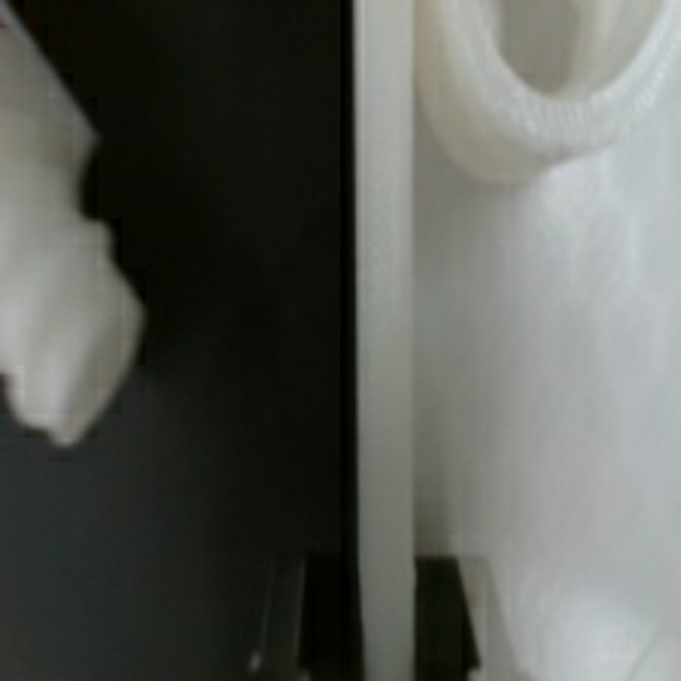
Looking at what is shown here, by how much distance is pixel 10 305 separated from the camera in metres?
0.08

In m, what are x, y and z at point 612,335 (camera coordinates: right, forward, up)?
(0.044, 0.079, 0.000)

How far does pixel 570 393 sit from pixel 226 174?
7.3cm

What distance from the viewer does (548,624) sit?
0.266 feet

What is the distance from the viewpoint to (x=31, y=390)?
0.08m

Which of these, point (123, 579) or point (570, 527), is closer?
point (570, 527)

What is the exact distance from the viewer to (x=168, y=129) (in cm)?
10.6

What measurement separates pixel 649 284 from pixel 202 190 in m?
0.09

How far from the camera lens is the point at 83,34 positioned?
106mm

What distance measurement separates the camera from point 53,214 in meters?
0.09

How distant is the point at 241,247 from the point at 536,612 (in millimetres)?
71

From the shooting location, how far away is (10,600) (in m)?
0.12

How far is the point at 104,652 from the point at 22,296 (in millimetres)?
54

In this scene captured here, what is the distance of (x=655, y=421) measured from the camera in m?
0.08

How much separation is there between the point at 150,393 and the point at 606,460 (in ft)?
0.30

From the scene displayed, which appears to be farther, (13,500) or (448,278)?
(13,500)

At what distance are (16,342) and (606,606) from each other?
104mm

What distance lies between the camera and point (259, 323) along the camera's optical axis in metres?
0.11

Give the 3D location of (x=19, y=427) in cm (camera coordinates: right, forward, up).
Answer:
(-7.6, 11.2, -1.2)

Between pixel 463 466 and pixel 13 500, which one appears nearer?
pixel 463 466

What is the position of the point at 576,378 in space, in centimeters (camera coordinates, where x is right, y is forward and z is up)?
(3.8, 7.9, -0.4)
